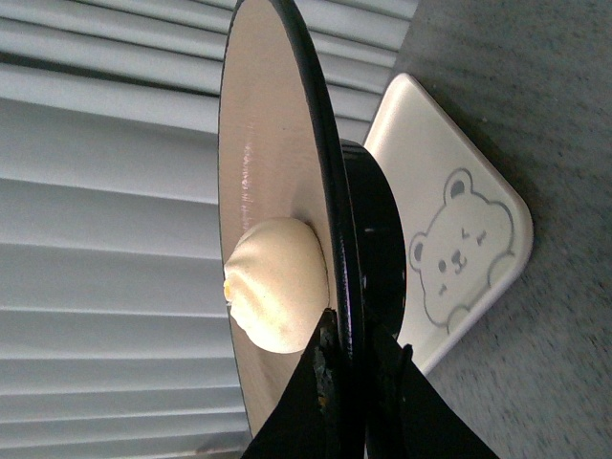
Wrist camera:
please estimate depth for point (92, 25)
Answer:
Roughly 35.7 centimetres
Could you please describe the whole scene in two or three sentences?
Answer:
A round beige disc with a dark rim has a pale, bun-shaped item on it, with black gripper fingers at the bottom of the view. Beside it, a cream rounded tray with a bear drawing rests on a speckled grey surface. A white ribbed backdrop fills the left side.
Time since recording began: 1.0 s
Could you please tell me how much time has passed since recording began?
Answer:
1.0 s has passed since recording began.
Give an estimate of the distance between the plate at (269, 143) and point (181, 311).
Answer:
Roughly 55.1 centimetres
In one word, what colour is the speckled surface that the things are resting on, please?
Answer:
Grey
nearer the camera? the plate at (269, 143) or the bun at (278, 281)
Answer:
The bun
